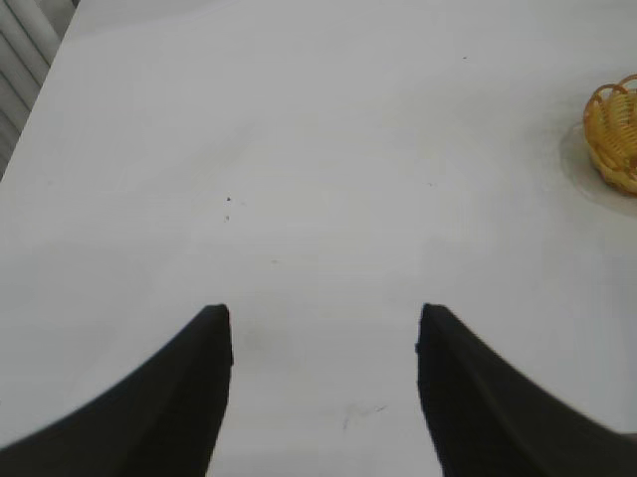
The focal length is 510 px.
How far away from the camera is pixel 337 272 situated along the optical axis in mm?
387

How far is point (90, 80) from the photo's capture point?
52.2 cm

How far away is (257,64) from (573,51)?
12.84 inches

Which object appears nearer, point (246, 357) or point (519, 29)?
point (246, 357)

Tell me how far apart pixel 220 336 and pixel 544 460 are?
6.7cm

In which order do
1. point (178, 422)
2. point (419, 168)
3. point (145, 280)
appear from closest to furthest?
point (178, 422), point (145, 280), point (419, 168)

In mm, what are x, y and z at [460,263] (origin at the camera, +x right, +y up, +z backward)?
(102, -29, -389)

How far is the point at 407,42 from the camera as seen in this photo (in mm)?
549

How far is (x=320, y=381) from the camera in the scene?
0.34 m

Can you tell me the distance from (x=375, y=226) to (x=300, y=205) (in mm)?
65

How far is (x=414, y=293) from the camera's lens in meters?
0.38

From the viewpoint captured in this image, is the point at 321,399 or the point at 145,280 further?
the point at 145,280

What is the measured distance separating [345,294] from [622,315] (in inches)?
7.57

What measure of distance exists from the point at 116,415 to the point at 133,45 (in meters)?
0.56

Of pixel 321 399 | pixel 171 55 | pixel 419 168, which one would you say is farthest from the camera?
pixel 171 55

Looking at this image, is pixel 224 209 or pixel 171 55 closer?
pixel 224 209

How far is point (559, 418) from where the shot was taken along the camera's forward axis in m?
0.08

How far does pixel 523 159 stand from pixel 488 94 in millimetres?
86

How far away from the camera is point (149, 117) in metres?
0.49

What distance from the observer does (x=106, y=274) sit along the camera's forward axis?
0.39 metres

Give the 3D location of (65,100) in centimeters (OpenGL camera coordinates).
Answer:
(-25.3, 12.1, -50.4)

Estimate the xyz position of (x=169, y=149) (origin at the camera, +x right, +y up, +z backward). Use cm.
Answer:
(-13.9, 6.8, -46.3)

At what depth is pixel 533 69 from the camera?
0.52 meters
